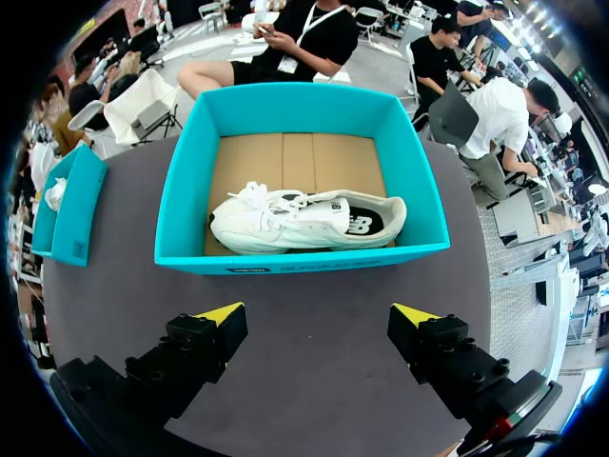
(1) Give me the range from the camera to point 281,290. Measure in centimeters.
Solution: 31.9 centimeters
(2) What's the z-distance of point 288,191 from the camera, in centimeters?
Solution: 26.6 centimeters
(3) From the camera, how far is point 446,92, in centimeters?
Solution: 76.7 centimeters
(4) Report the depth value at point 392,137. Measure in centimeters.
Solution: 34.5 centimeters
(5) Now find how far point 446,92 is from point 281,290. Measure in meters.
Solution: 1.304 meters
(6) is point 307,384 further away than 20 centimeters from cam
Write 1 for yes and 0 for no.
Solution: 1
